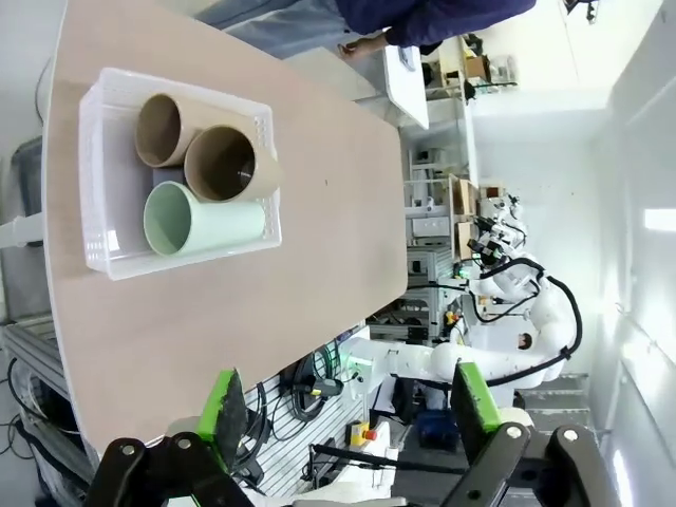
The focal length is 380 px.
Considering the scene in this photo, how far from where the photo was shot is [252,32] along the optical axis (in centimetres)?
118.8

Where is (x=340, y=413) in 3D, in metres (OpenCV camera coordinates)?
(0.010, 0.509, 1.194)

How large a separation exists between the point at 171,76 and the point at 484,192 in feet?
14.129

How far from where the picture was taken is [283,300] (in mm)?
686

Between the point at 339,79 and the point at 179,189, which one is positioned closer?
the point at 179,189

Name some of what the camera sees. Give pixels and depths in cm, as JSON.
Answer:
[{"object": "tan-brown tumbler", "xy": [229, 167], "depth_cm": 45.3}, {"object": "mint green tumbler", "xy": [202, 219], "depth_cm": 40.2}, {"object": "basket", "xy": [100, 201], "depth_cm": 31.6}]

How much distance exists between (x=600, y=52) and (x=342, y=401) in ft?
14.626

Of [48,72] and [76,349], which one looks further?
[48,72]

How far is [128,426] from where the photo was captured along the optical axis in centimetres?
38.9

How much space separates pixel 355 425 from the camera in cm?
127.2

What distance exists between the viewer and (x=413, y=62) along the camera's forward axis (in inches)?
58.43

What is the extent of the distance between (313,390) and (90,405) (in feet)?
2.207

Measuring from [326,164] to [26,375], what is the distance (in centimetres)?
97.5

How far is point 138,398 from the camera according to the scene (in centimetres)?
40.9

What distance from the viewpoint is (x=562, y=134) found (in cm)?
402.3

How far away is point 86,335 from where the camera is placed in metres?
0.354

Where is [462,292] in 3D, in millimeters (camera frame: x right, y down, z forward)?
(922, 245, 2731)

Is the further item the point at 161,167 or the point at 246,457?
the point at 246,457
